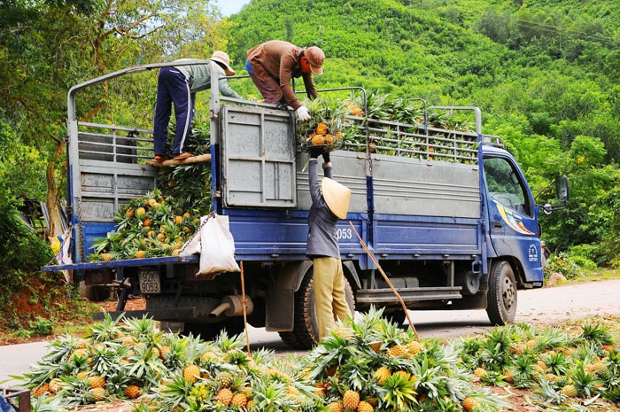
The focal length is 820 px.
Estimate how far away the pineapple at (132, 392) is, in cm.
531.6
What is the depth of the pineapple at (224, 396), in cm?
444.9
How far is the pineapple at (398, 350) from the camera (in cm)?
482.4
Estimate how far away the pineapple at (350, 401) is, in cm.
462.5
